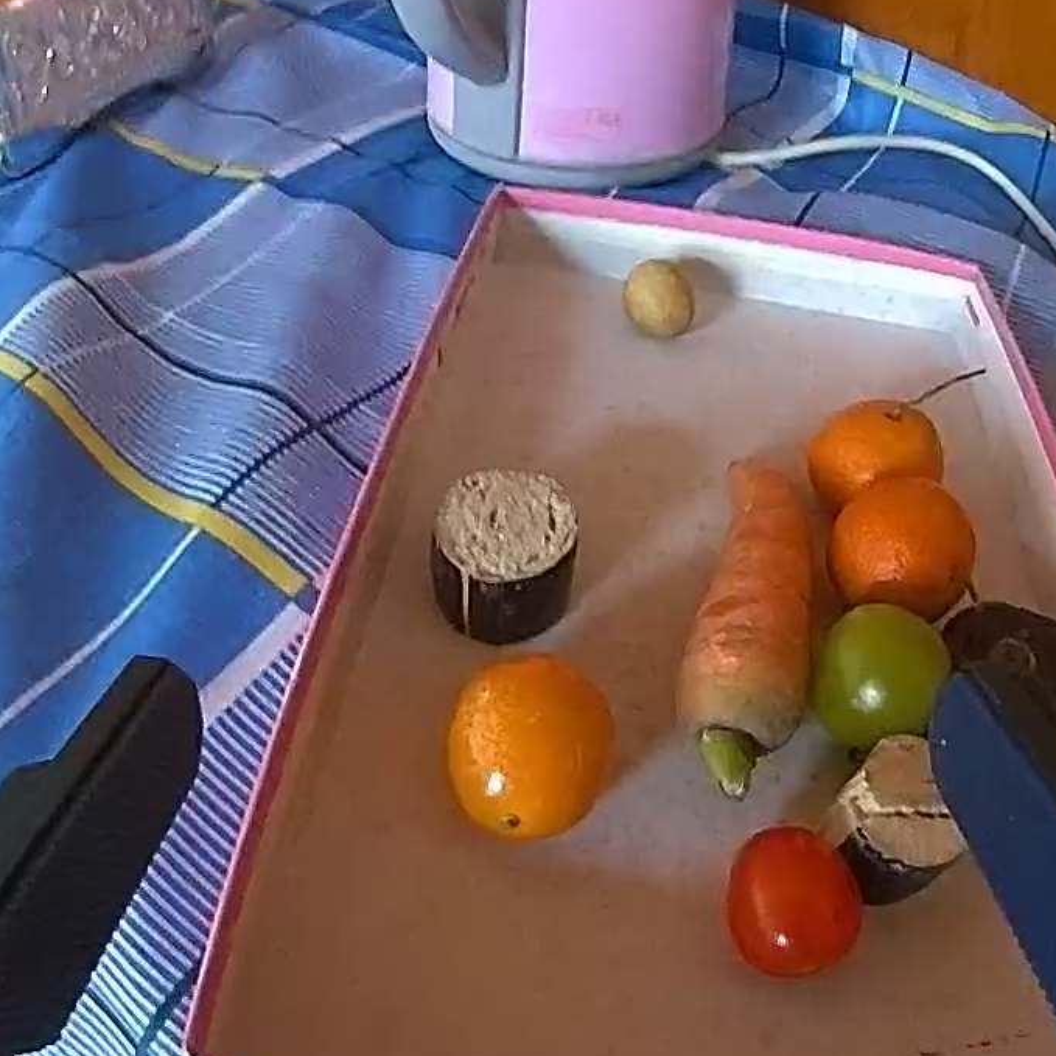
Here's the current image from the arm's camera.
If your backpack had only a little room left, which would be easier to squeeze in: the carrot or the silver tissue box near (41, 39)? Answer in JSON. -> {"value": "the carrot"}
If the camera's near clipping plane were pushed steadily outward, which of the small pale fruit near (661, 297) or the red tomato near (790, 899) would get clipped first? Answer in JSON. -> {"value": "the red tomato"}
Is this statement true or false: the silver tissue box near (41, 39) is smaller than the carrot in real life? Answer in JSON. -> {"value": "false"}
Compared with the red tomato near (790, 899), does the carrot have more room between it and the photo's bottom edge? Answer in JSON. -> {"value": "yes"}
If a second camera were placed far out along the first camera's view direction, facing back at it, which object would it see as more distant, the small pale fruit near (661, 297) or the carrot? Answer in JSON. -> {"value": "the carrot"}
